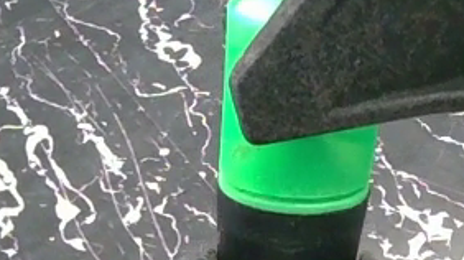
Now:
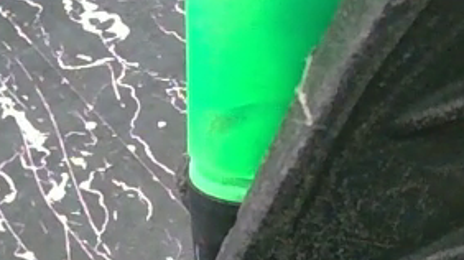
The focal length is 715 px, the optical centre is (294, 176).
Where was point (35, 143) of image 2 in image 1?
[113, 168]
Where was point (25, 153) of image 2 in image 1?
[104, 177]
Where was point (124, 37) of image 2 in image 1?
[196, 66]
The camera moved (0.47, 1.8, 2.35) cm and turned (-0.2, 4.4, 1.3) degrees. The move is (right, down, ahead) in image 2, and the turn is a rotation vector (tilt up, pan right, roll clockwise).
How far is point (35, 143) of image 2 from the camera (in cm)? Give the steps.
Match in image 1: (113, 168)
Lens distortion: small
Corrected for the turn = (113, 168) rotated by (0.2, -4.4, -1.3) degrees = (53, 170)
Shift in y = 170 - 143 = 27 px
Pixels from centre = 170 - 176 = -6 px
Depth = (focal length · move down - pixels from centre · move ahead) / shift = (715 · 1.8 - (-6) · 2.35) / 27 = (1287 - (-14.1)) / 27 = 1301.1 / 27 = 48.2 cm
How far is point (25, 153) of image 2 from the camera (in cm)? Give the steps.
Match in image 1: (104, 177)
Lens distortion: small
Corrected for the turn = (104, 177) rotated by (0.2, -4.4, -1.3) degrees = (44, 180)
Shift in y = 180 - 153 = 27 px
Pixels from centre = 180 - 176 = 4 px
Depth = (focal length · move down - pixels from centre · move ahead) / shift = (715 · 1.8 - 4 · 2.35) / 27 = (1287 - 9.4) / 27 = 1277.6 / 27 = 47.3 cm
